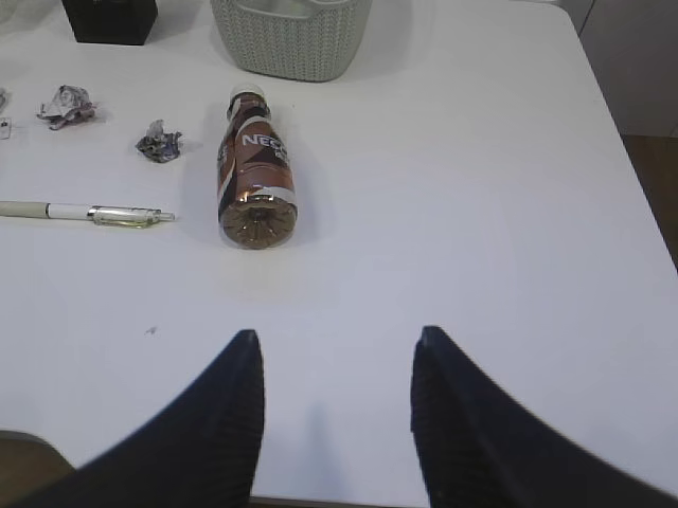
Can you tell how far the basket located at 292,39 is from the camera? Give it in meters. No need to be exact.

About 0.49 m

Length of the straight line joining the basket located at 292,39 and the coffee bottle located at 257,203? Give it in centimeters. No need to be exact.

About 21 cm

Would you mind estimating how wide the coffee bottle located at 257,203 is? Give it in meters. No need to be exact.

About 0.05 m

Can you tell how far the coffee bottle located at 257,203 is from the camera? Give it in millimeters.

About 365 mm

